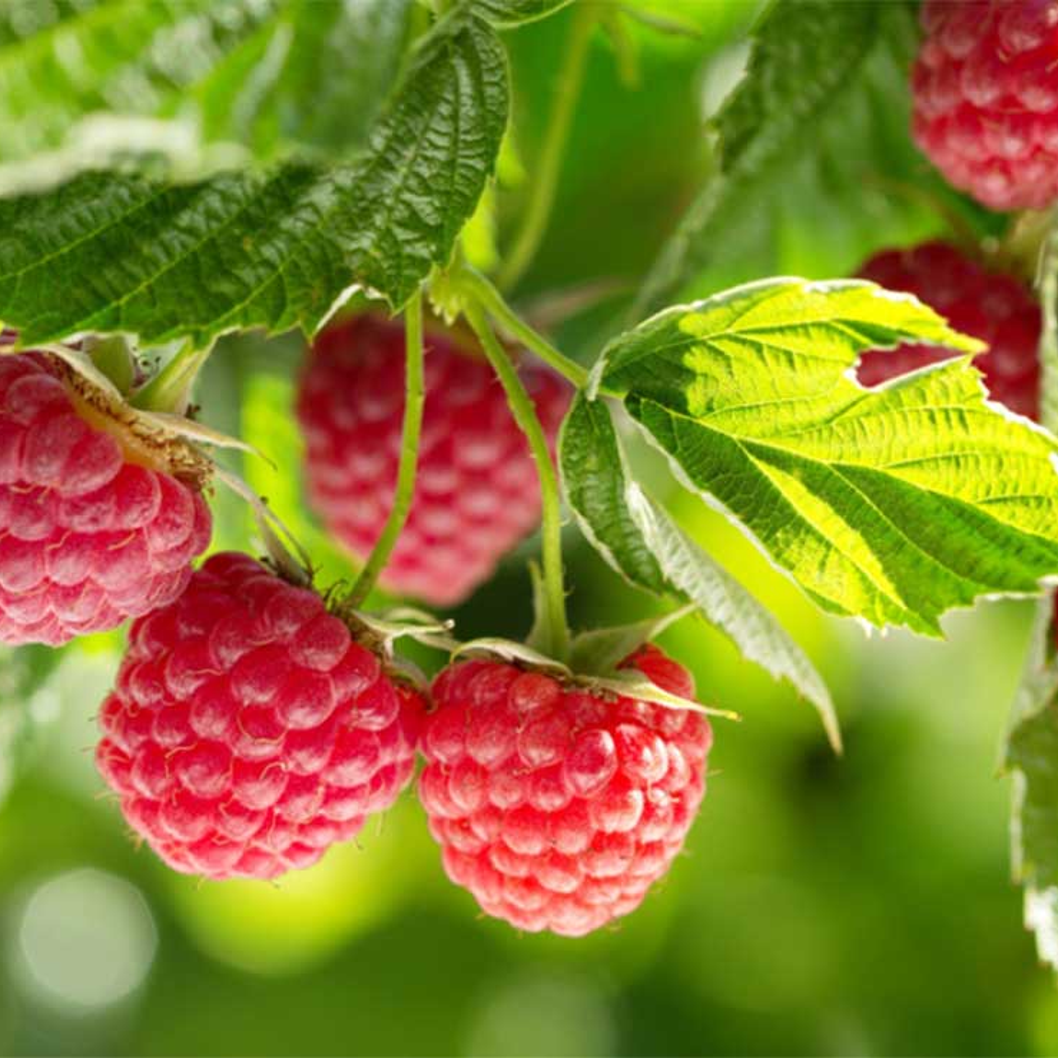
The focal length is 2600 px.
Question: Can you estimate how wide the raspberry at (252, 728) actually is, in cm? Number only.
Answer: 2.0

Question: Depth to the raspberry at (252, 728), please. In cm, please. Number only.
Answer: 18.0

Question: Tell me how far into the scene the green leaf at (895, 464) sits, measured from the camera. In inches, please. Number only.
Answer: 6.9

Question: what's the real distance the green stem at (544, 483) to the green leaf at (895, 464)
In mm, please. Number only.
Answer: 25

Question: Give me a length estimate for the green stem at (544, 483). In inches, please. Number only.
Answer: 1.0

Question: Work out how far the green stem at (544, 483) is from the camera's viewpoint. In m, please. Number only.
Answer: 0.183

